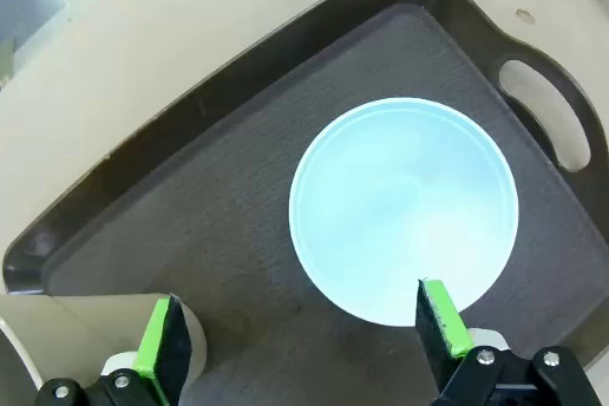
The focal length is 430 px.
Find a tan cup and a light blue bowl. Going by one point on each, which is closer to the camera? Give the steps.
Tan cup: pixel (19, 342), depth ≈ 9.7 cm
Light blue bowl: pixel (404, 208), depth ≈ 20.9 cm
Comparison: 9.7 < 20.9
Closer: tan cup
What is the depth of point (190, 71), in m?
0.289
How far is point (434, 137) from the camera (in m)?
0.212
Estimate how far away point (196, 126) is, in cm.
27.0
